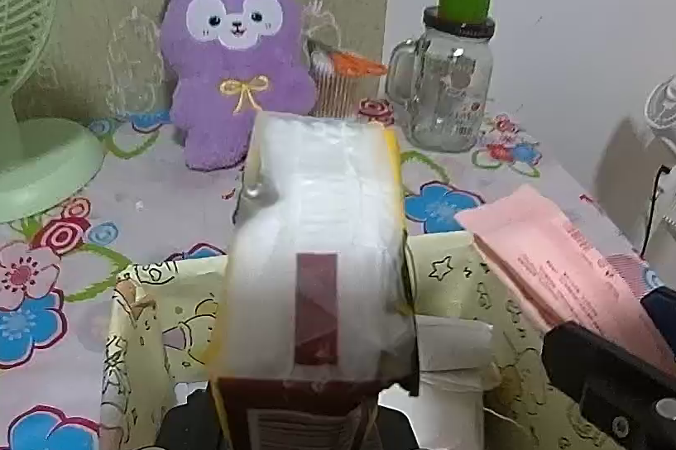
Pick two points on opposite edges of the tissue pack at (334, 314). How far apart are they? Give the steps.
Physical size ≈ 2.4 cm
Edges: (220, 302), (413, 323)
Size in the image = sqrt((413 - 220)^2 + (323 - 302)^2) = 194 px
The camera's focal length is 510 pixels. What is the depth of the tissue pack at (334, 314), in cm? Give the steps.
Distance from the camera = focal length * physical size / size in the image = 510 * 2.4 / 194 = 6.3 cm
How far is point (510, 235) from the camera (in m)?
0.140
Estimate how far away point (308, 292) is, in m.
0.062
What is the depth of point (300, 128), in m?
0.077
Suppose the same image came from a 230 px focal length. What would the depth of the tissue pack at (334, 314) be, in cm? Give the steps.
Distance from the camera = focal length * physical size / size in the image = 230 * 2.4 / 194 = 2.8 cm
